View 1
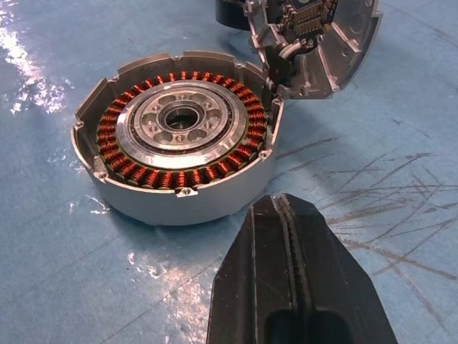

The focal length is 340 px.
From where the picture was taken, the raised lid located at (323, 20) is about 127 millimeters away.
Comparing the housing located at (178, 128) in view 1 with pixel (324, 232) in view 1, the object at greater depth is the housing located at (178, 128) in view 1.
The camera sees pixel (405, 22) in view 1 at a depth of 250 millimeters.
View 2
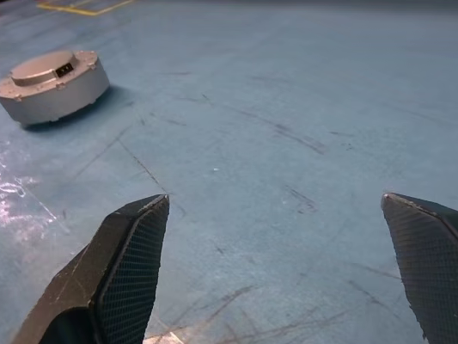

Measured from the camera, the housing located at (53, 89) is 284 millimeters away.
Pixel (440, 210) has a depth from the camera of 79 millimeters.
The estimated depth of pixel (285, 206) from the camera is 180 millimeters.
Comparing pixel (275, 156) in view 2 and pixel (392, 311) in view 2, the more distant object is pixel (275, 156) in view 2.
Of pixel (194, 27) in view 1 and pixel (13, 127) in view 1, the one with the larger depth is pixel (194, 27) in view 1.
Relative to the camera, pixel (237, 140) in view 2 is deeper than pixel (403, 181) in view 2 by 58 millimeters.
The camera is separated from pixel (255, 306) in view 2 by 142 millimeters.
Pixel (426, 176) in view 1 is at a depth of 166 millimeters.
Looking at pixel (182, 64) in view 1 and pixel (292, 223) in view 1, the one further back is pixel (182, 64) in view 1.
